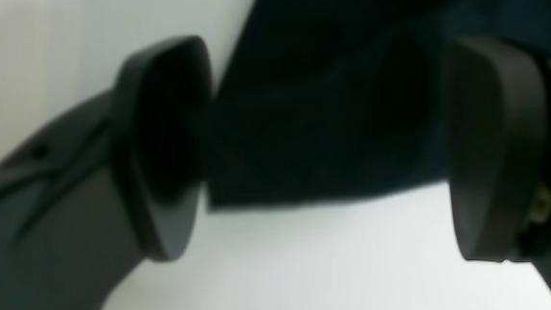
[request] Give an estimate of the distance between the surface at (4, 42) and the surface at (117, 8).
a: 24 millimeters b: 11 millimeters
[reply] a
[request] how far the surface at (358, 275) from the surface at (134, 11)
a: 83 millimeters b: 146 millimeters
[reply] a
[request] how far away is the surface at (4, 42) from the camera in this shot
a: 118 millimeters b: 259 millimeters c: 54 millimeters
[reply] a
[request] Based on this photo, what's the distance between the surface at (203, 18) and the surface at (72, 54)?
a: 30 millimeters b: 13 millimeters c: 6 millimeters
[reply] a
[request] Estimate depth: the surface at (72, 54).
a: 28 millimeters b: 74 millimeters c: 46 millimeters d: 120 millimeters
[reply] d
